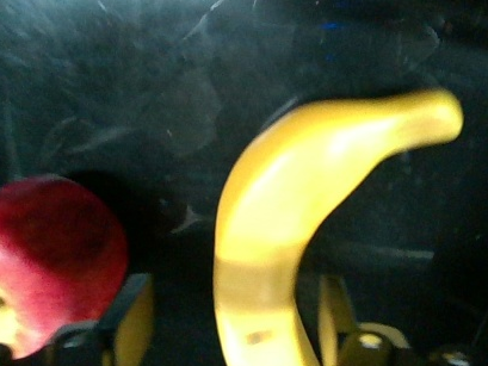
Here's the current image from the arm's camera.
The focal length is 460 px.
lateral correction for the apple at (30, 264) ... 6.8 cm left.
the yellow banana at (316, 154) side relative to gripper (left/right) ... Right.
